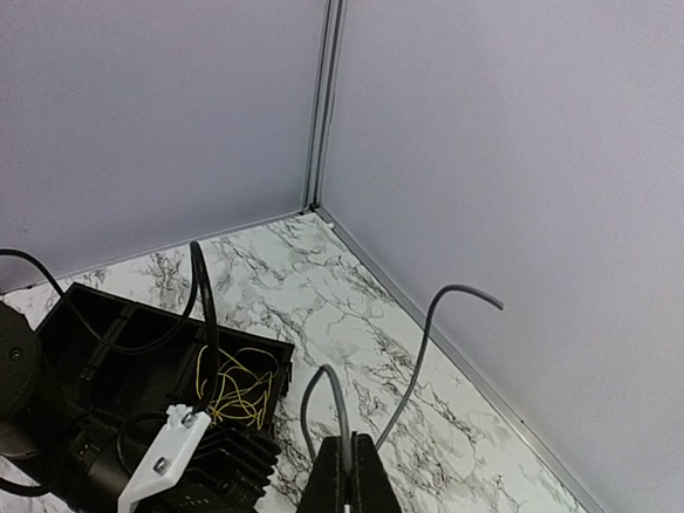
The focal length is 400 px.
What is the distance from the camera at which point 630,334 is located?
15.00 inches

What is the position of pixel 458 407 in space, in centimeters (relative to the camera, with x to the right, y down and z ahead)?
(17.3, 22.5, 55.8)

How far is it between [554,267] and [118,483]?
49.3 centimetres

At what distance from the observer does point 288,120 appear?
2.595 feet

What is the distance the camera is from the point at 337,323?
0.657m

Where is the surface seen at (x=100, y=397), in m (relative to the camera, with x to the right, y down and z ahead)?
(-0.315, 0.185, 0.441)

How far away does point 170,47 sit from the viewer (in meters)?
0.569

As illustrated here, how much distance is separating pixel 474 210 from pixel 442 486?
383 mm

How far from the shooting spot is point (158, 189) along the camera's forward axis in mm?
719

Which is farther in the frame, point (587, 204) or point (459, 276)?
point (459, 276)

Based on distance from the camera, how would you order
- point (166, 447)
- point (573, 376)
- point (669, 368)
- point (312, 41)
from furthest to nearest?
point (312, 41)
point (573, 376)
point (669, 368)
point (166, 447)

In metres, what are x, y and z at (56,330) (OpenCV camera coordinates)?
(-0.420, 0.112, 0.487)

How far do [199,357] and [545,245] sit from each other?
45.4cm

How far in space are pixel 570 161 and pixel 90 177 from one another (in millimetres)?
747

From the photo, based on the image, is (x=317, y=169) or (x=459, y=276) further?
(x=317, y=169)

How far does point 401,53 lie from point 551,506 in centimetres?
71.7

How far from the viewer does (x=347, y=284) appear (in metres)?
0.730

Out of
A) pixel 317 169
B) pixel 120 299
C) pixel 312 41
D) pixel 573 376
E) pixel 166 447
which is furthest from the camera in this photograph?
pixel 317 169

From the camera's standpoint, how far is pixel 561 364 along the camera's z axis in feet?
1.566

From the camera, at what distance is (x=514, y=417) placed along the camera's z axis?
1.804 feet

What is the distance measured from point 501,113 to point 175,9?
0.528m

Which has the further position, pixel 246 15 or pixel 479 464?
pixel 246 15

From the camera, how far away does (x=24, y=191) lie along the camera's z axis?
1.815 feet
